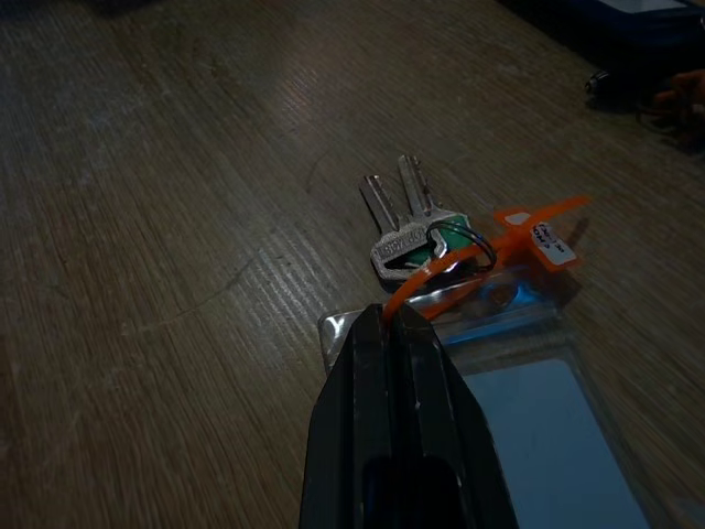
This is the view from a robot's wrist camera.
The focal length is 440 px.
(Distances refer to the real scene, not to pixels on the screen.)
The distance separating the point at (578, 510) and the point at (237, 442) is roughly 8.1 centimetres.
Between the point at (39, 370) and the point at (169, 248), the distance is 4.9 centimetres.
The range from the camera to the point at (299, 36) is 21.3 centimetres.
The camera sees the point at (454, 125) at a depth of 17.3 centimetres.
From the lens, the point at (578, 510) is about 9.8 centimetres away.
